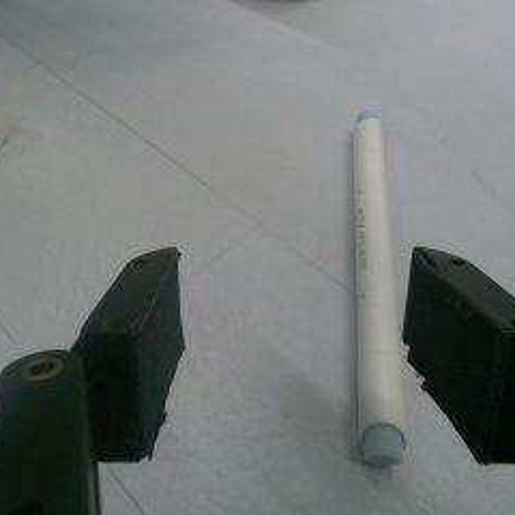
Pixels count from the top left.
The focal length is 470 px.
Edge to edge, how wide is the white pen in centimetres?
1.2

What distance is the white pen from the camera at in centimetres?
15.1

